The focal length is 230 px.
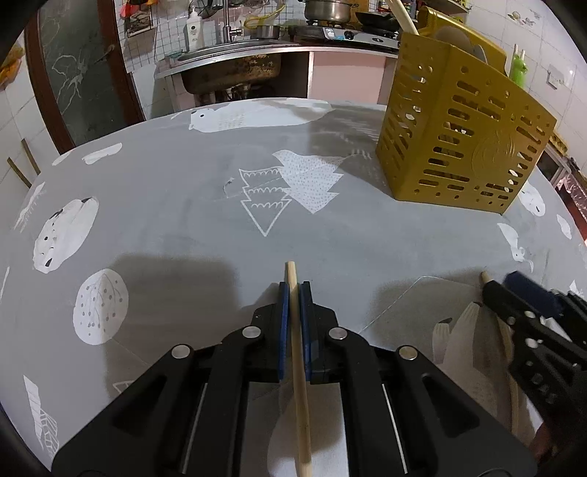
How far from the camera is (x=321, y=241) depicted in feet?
0.469

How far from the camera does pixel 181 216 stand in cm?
15.1

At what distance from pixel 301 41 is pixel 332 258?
3.718 ft

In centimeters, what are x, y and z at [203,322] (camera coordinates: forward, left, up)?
(11.1, 4.9, -4.9)

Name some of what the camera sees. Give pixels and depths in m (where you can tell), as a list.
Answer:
- wooden chopstick (298, 370): 0.097 m
- dark door (73, 65)
- yellow perforated utensil holder (462, 146): 0.121 m
- sink counter (226, 55): 0.581 m

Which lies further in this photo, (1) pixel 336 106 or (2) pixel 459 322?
(1) pixel 336 106

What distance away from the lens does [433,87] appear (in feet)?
0.318

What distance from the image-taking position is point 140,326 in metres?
0.104

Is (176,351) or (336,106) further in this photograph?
(336,106)

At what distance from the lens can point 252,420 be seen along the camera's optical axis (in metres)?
0.083

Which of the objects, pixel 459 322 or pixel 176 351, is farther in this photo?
pixel 459 322

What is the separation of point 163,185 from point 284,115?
155 mm

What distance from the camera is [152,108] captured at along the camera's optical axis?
100.9cm

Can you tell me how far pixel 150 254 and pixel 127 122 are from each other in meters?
1.418

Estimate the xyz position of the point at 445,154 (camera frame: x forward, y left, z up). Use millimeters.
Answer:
(130, -109, 57)

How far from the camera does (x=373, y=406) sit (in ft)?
0.135

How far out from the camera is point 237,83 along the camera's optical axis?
0.770 metres

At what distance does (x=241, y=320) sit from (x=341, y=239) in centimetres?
7.9
